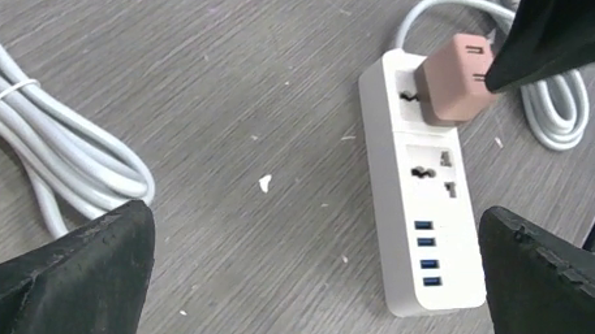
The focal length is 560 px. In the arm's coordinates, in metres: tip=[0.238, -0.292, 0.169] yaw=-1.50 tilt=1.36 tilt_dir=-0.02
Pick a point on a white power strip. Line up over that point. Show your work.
White power strip: pixel (432, 274)
Going straight down, the gripper lands at: (190, 313)
Offset right in the picture ≈ 0.123 m
Offset up in the picture ≈ 0.025 m
Picture right, in the arm's axes = (cos(yaw), sin(yaw)) = (cos(-1.50), sin(-1.50)) = (0.071, -0.997)
Picture up, in the arm's axes = (-sin(yaw), cos(yaw)) = (0.997, 0.071)
Move = offset right × picture right + offset up × picture up = 0.123 × (0.071, -0.997) + 0.025 × (0.997, 0.071) = (0.034, -0.121) m
Target = tip + move = (0.238, -0.292) + (0.034, -0.121) = (0.272, -0.413) m
Length of the move = √(0.034² + (-0.121)²) = 0.126 m
Already lined up (within 0.02 m)? 0.126 ≥ 0.02, so no
